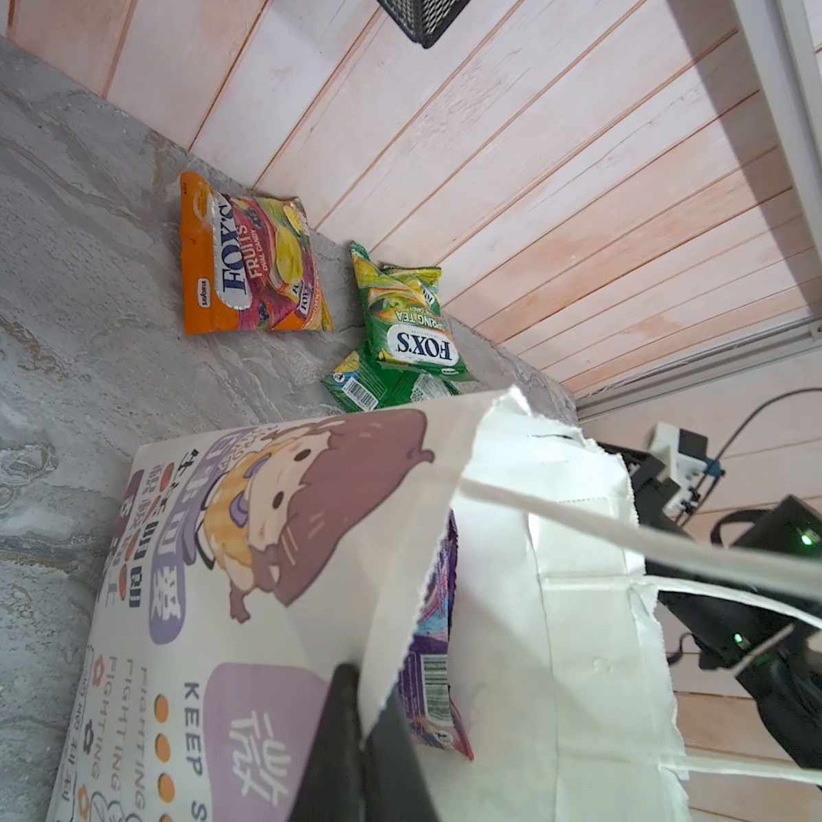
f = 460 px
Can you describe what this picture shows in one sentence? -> A white cartoon-printed bag with a purple packet inside stands on a grey marbled surface near a few colourful candy packets, with black robotic equipment off to the side.
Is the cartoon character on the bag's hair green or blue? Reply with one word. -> Brown.
What's the actual width across the orange snack at 248,262, in m? -> ~0.121 m
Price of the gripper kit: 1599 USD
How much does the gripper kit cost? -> 1599 USD
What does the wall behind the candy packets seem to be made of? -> It seems to be made of pale wooden planks.
